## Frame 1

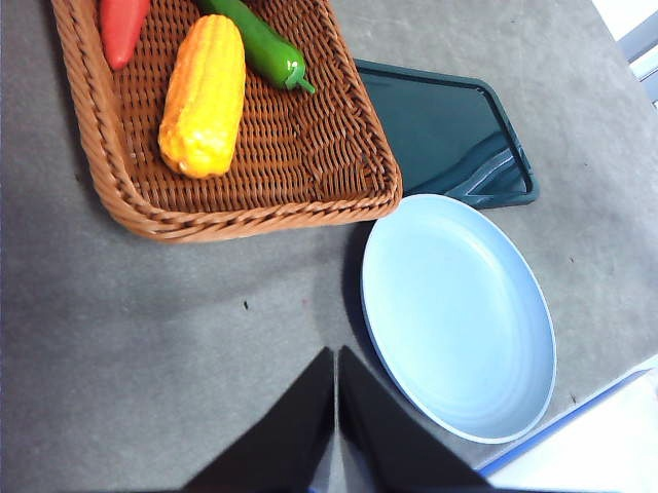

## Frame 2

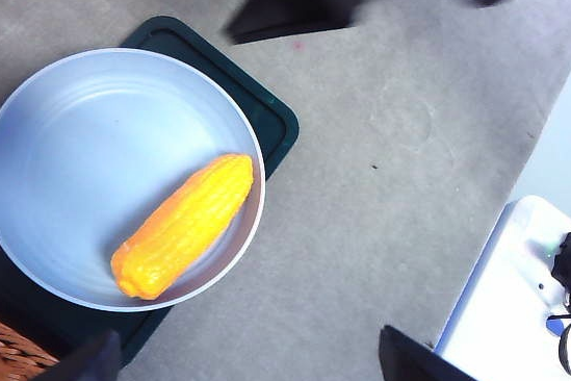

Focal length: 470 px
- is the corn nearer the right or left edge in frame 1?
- left
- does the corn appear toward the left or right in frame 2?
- left
